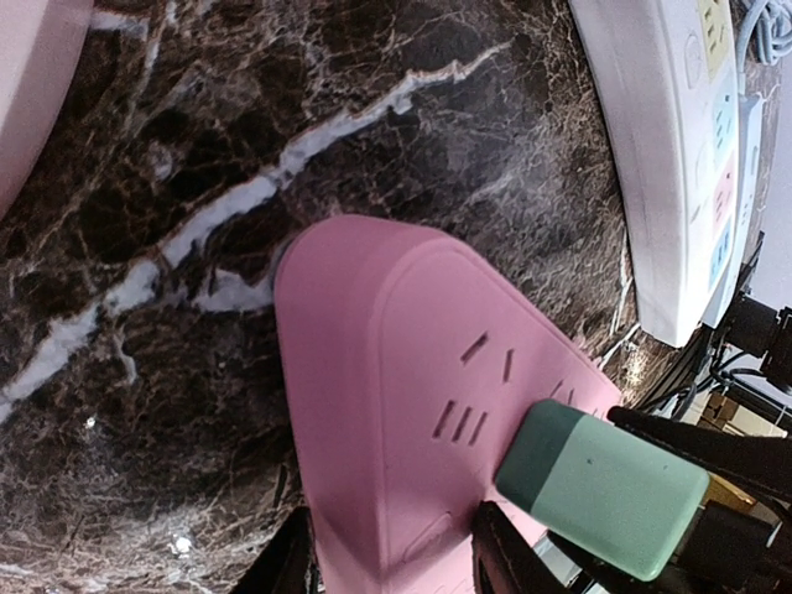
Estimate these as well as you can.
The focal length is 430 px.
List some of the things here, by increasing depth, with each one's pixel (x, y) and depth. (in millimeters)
- pink plastic object: [412, 366], 65 mm
- green plastic block: [624, 499], 68 mm
- white power strip: [665, 71], 86 mm

